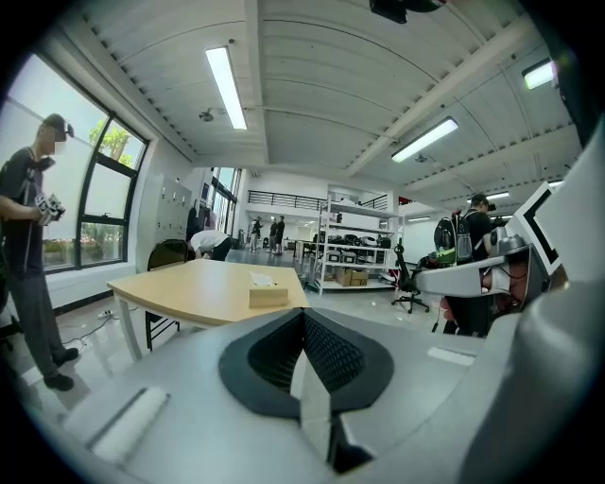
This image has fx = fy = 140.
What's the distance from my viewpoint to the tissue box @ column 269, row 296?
Maybe 0.55 m.

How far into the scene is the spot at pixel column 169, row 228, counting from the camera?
I'd estimate 1.87 m.

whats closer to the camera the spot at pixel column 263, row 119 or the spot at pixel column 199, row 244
The spot at pixel column 263, row 119.

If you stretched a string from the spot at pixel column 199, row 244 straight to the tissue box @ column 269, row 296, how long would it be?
1.95 m

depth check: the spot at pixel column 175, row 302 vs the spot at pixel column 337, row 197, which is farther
Looks like the spot at pixel column 337, row 197.

